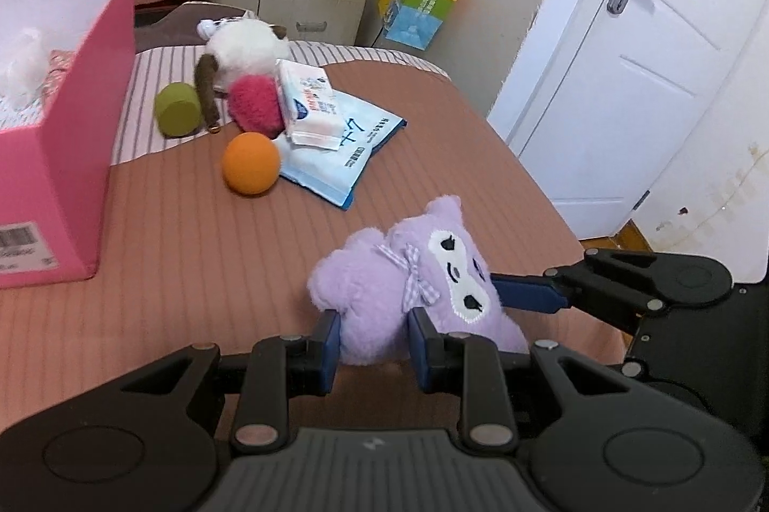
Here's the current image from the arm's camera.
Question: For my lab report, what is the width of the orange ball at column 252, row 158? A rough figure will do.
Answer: About 40 mm across.

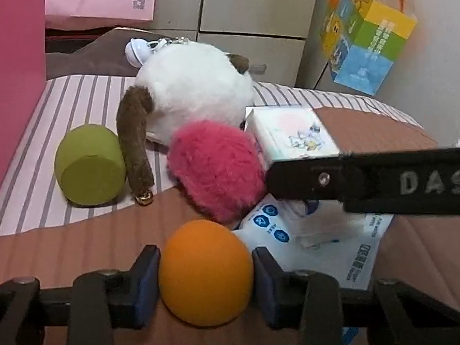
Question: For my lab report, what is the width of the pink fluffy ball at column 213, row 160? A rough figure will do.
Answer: About 44 mm across.

